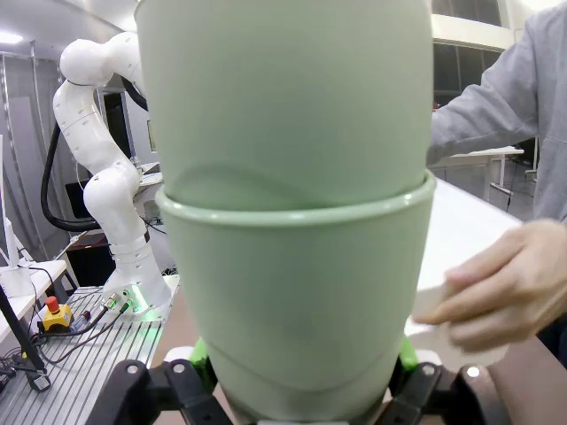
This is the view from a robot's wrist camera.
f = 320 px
<question>Pick the nearer of the spot at pixel [524, 185] and the spot at pixel [263, 326].
(A) the spot at pixel [524, 185]
(B) the spot at pixel [263, 326]</question>
<answer>B</answer>
<question>Pick the nearer of the spot at pixel [421, 412] and the spot at pixel [289, 73].
(A) the spot at pixel [421, 412]
(B) the spot at pixel [289, 73]</question>
<answer>B</answer>
<question>Pick the nearer of the spot at pixel [275, 335] and the spot at pixel [498, 31].
(A) the spot at pixel [498, 31]
(B) the spot at pixel [275, 335]</question>
<answer>B</answer>
